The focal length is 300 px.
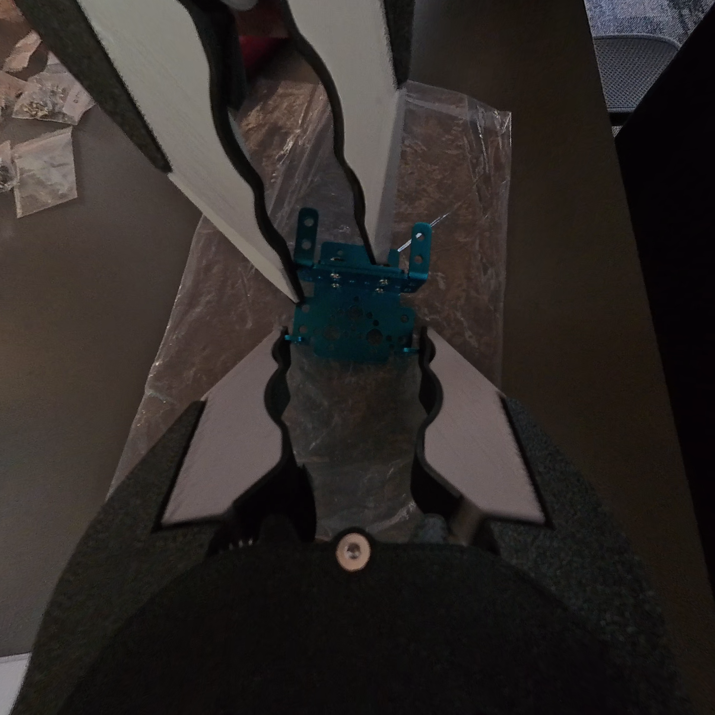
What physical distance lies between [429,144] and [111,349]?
0.713 ft

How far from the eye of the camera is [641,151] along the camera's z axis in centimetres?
18.0

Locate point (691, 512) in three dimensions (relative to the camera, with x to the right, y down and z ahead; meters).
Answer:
(0.145, 0.067, 0.130)

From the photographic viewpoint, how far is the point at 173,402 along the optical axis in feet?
0.501

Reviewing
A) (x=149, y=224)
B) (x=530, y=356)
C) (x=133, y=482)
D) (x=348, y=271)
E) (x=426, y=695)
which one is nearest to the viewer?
(x=426, y=695)

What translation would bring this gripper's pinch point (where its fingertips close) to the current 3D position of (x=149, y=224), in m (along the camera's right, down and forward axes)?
(-0.124, -0.065, 0.026)

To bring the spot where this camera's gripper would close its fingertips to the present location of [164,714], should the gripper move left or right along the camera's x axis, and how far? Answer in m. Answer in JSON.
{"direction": "left", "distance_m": 0.023}

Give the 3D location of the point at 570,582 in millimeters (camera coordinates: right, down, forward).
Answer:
(36, 38, 51)

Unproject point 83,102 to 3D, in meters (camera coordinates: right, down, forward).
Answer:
(-0.184, -0.172, 0.202)

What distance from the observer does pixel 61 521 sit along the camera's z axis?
14.1 cm

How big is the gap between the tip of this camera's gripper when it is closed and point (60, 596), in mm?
126

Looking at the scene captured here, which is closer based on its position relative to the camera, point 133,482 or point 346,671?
point 346,671

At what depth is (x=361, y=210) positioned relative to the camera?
11.4 cm

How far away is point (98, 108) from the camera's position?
0.203 m

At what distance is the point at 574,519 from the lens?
6.0cm

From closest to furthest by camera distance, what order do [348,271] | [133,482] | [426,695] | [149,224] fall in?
[426,695] < [133,482] < [348,271] < [149,224]

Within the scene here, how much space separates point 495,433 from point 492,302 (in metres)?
0.099

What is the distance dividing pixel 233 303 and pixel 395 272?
0.092 metres

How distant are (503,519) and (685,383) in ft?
0.511

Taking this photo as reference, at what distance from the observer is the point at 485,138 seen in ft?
0.600

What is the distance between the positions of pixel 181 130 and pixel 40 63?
25.6 centimetres

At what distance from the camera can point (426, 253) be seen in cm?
13.1

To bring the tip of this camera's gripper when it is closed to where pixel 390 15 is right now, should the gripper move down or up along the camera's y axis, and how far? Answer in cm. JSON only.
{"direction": "up", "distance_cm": 7.7}

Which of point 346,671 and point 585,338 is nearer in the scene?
point 346,671

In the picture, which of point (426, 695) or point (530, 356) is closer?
point (426, 695)

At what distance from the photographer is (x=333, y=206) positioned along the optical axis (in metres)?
0.176

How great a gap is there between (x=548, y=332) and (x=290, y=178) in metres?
0.170
